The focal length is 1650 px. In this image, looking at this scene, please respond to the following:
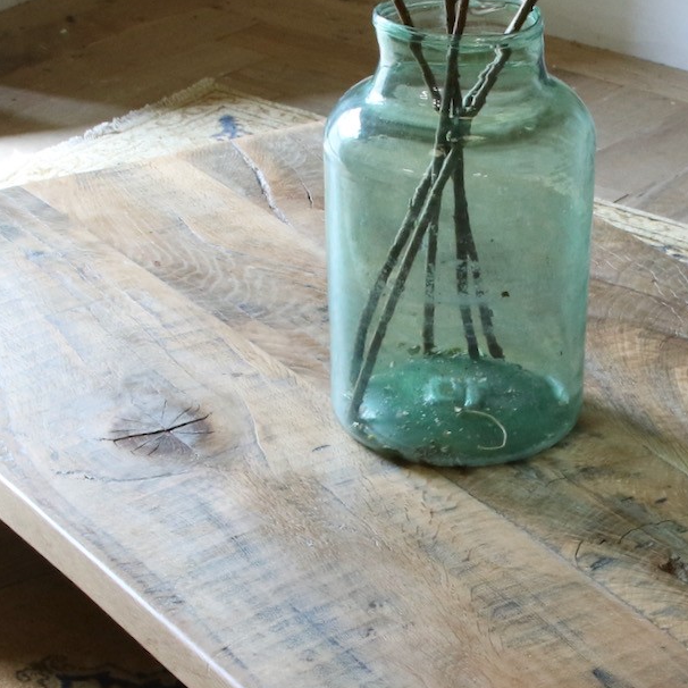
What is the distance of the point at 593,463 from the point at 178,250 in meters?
0.42

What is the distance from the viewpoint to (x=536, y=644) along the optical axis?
893 millimetres

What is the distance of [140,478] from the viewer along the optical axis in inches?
41.2

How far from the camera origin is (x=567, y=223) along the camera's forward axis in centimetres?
104

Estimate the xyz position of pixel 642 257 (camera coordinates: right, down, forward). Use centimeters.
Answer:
(24, -7, 134)

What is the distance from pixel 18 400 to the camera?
113 cm

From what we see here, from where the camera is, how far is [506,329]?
3.51ft

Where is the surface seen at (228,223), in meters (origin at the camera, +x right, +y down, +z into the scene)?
(-0.09, -0.10, 1.37)

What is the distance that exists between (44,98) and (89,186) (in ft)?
4.30

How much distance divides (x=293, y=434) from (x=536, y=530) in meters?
0.19

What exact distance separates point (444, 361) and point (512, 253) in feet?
0.30

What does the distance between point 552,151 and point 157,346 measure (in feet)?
1.11

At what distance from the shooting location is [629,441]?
1.09 metres

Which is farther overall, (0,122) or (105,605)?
(0,122)

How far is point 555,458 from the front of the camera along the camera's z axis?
107 cm

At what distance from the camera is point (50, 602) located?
1484 mm

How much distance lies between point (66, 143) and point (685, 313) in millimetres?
1469

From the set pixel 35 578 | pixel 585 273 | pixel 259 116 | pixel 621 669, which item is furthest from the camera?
pixel 259 116

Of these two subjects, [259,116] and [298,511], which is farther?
[259,116]

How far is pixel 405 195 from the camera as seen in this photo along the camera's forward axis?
1033mm

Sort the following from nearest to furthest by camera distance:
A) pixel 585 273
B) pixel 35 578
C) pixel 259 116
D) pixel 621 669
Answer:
1. pixel 621 669
2. pixel 585 273
3. pixel 35 578
4. pixel 259 116

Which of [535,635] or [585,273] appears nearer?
[535,635]

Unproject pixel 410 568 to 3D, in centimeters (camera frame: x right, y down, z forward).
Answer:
(4, 13, 96)
